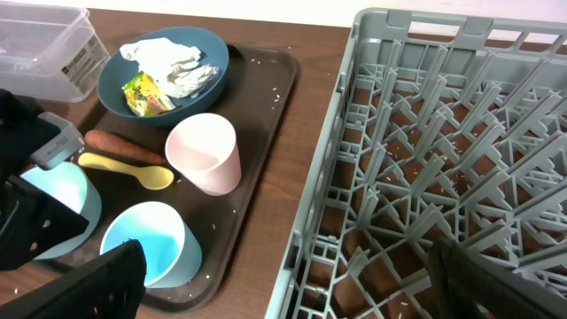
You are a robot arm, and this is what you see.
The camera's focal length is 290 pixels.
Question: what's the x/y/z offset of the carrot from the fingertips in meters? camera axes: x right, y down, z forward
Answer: (-0.250, -0.059, 0.303)

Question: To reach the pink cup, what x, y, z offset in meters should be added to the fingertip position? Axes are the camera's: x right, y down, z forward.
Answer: (-0.095, -0.047, 0.252)

